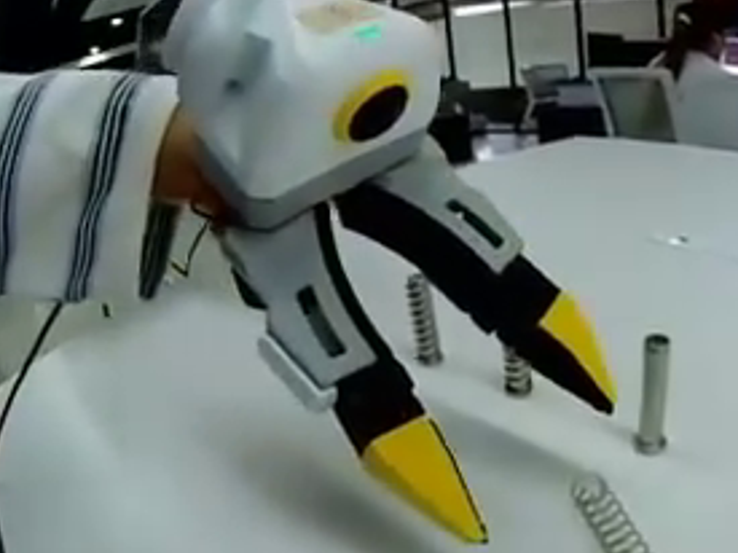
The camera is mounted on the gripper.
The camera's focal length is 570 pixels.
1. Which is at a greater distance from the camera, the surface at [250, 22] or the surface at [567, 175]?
surface at [567, 175]
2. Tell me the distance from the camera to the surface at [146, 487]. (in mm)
299
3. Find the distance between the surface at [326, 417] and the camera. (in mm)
324
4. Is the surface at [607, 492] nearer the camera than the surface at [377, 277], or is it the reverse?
surface at [607, 492]
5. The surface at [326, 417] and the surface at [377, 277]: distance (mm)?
226
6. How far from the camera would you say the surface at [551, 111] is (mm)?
4567
